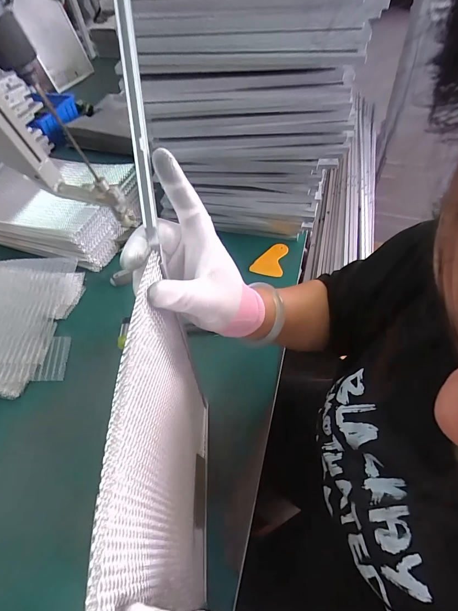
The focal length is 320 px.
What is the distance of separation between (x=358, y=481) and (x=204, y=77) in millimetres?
568

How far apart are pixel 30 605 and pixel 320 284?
0.545 metres

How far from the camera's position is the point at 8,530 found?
1.418ft

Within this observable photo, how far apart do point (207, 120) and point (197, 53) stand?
87 millimetres

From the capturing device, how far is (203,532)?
15.28 inches

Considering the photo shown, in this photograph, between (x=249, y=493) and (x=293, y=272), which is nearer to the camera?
(x=249, y=493)

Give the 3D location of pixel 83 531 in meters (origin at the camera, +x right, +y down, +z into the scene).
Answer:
(-0.207, 0.322, 0.441)

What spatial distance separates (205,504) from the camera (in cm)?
40.8

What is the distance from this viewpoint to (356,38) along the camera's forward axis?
432 mm

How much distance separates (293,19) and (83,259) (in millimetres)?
544

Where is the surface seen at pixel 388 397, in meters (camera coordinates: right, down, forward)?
(0.149, 0.086, 0.283)

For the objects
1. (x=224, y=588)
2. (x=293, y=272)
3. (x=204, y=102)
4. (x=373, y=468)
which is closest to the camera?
(x=373, y=468)

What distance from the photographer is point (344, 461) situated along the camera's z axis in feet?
1.028

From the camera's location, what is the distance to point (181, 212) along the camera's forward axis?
0.845ft

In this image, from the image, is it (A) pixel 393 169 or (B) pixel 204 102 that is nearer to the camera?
(B) pixel 204 102

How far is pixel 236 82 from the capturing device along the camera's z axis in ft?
1.644

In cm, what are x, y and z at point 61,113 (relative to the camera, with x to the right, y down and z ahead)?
(-55.4, -63.5, 113.4)

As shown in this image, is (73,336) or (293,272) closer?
(73,336)

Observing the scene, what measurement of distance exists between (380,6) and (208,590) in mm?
746

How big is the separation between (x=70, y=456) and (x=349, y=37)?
0.716 m

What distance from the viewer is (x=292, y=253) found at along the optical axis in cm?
71.2

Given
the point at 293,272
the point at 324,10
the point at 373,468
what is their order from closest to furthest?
the point at 373,468 → the point at 324,10 → the point at 293,272

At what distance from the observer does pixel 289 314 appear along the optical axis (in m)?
0.391
